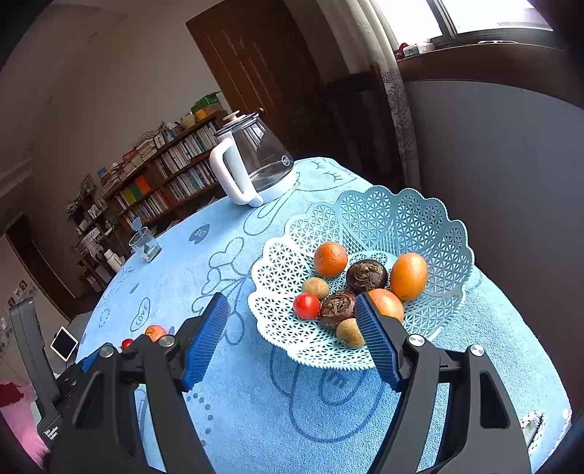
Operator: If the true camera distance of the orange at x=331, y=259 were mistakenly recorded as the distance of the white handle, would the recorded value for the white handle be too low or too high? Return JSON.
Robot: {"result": "too low"}
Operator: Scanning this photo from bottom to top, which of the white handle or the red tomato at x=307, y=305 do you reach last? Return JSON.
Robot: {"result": "the white handle"}
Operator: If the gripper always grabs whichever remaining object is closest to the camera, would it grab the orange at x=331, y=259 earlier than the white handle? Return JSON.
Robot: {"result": "yes"}
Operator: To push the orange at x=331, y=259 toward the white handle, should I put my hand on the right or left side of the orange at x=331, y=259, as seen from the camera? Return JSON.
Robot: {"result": "right"}
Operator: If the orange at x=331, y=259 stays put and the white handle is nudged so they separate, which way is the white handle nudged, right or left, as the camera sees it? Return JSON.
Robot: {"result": "left"}
